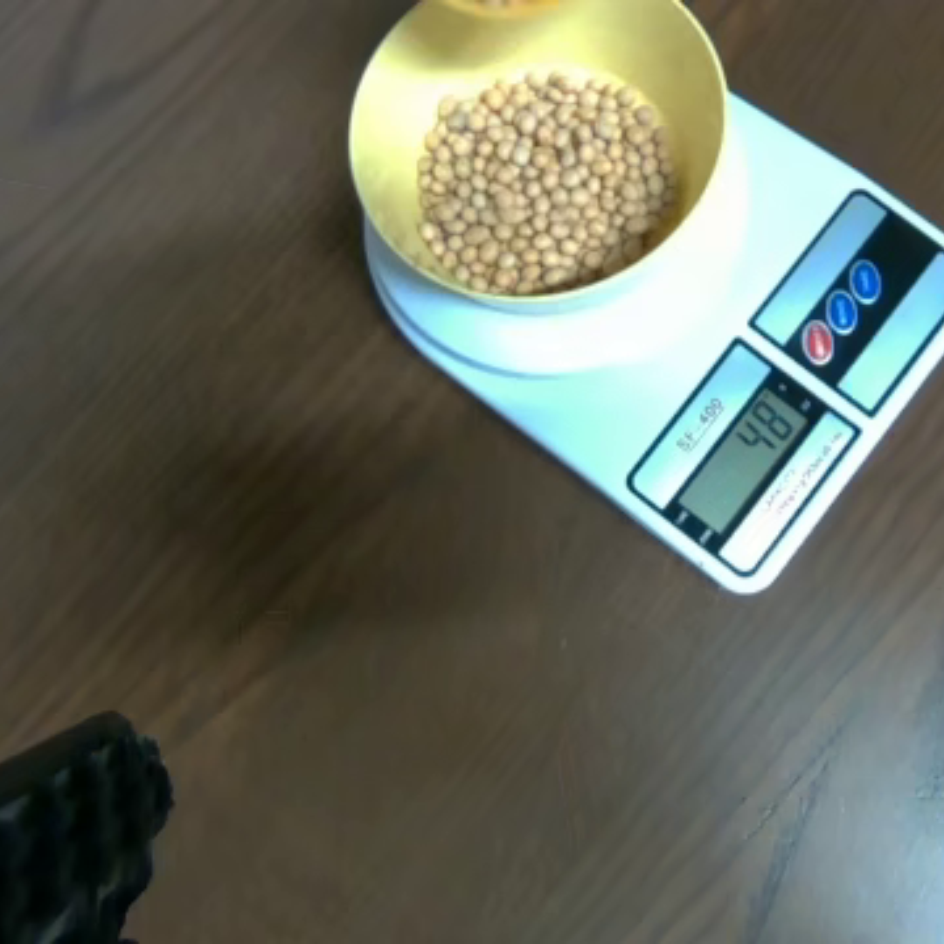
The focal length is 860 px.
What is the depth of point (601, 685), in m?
0.305
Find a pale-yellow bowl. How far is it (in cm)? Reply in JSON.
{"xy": [630, 40], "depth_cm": 28.7}
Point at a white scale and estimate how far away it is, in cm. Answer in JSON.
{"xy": [711, 392], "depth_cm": 30.3}
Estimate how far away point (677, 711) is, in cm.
30.1
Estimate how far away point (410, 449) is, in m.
0.333
